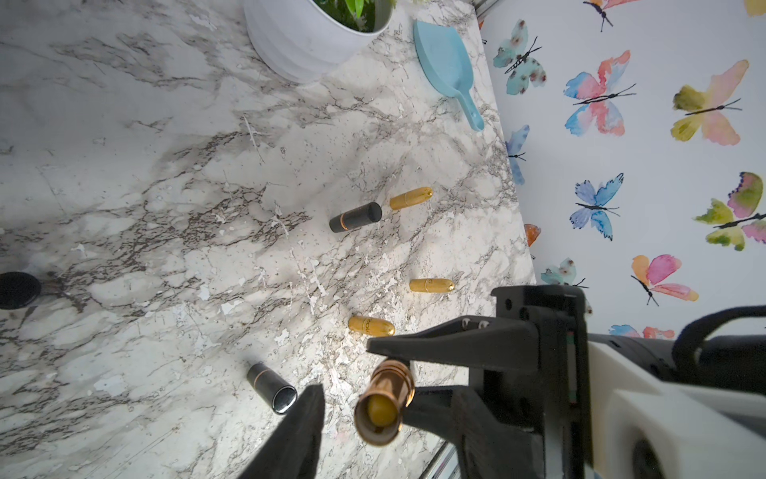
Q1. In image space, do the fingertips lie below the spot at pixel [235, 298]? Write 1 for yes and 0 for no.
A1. 1.

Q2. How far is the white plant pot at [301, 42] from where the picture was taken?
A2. 241 mm.

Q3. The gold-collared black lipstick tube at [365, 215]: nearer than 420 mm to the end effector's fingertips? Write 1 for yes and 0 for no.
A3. 1

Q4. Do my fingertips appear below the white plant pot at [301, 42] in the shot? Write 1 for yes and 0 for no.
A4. 1.

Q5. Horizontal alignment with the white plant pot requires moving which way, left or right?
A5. Left.

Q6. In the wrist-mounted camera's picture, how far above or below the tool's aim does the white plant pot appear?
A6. Up 131 mm.

